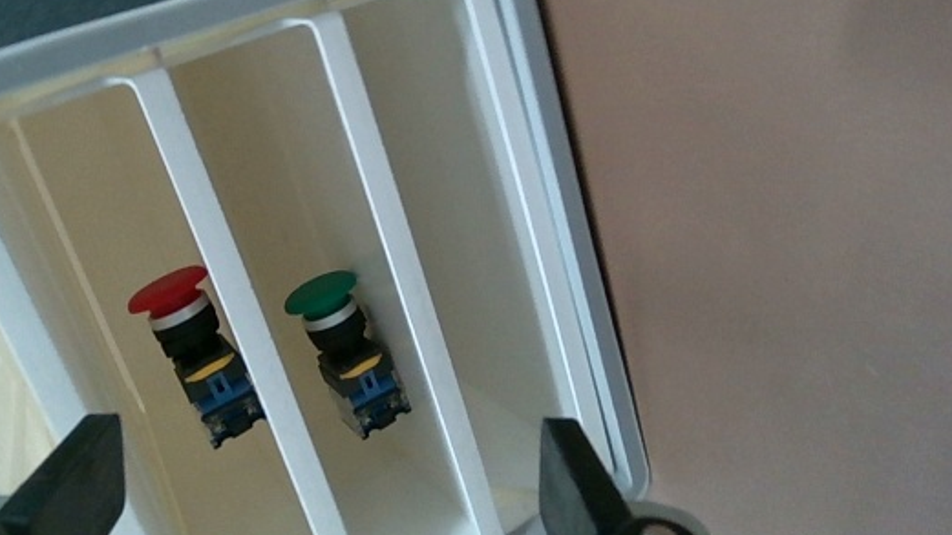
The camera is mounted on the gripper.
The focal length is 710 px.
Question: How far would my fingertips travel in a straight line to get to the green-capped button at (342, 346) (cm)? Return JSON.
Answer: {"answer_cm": 18.3}

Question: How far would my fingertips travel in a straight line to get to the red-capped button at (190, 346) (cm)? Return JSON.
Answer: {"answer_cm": 16.1}

